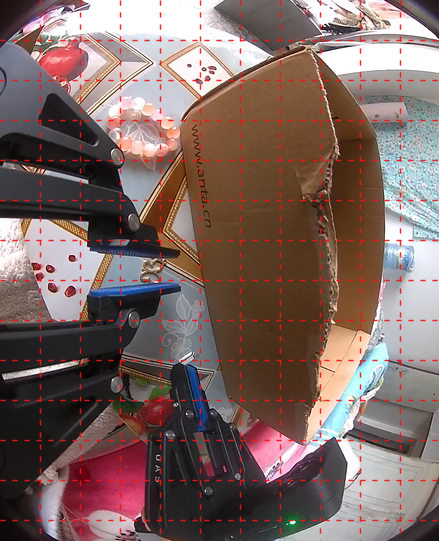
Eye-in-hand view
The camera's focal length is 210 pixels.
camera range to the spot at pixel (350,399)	55cm.
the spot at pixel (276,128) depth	8cm.
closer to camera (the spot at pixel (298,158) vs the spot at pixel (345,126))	The spot at pixel (298,158).
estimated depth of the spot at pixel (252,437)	30cm.
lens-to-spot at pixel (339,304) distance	30cm.
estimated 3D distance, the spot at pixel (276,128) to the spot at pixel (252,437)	44cm.
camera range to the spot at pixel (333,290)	9cm.
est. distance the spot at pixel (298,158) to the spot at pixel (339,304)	29cm.
